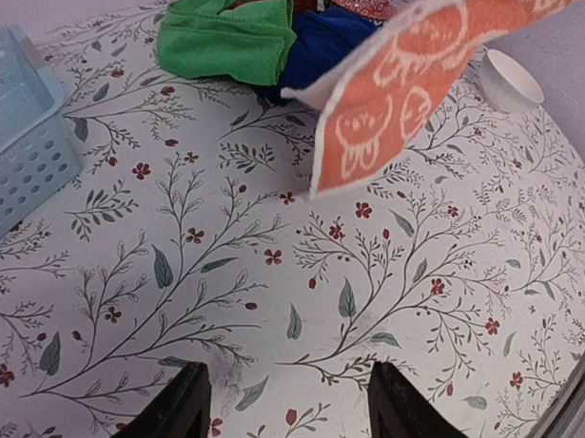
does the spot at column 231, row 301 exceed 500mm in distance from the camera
No.

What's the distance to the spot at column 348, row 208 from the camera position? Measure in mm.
The depth at the spot at column 348, row 208 is 280mm.

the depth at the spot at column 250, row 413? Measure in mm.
The camera is separated from the spot at column 250, row 413 by 189mm.

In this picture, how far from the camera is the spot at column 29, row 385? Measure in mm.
In this image, the depth of the spot at column 29, row 385 is roughly 158mm.

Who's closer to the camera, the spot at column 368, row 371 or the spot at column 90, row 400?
Of the spot at column 368, row 371 and the spot at column 90, row 400, nearest the camera position is the spot at column 90, row 400.

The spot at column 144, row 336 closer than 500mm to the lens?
Yes.

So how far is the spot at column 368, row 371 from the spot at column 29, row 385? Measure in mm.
As the crow flies, the spot at column 368, row 371 to the spot at column 29, row 385 is 253mm.

